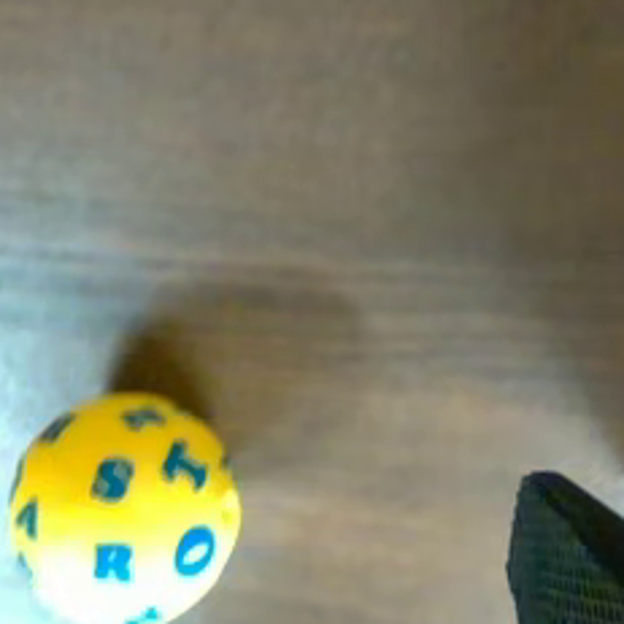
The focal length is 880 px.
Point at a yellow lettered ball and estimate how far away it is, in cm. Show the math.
Position in the image: (125, 511)
Edges: (77, 408), (174, 616)
Apparent size = sqrt((174 - 77)^2 + (616 - 408)^2) = 230 px
Actual size ≈ 6.1 cm
Depth = focal length * actual size / apparent size = 880 * 6.1 / 230 = 23.3 cm
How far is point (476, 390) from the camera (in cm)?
25.0
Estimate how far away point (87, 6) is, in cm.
23.2
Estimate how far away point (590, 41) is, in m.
0.205
